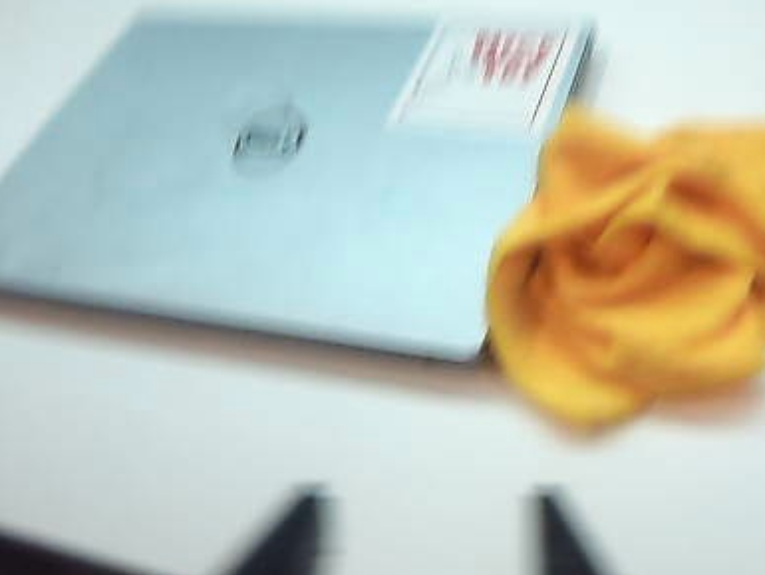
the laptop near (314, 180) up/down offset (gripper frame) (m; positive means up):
-0.17
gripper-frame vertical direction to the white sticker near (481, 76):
down
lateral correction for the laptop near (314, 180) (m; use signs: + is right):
-0.10
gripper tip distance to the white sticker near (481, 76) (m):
0.42
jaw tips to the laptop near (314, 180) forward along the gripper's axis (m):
0.34
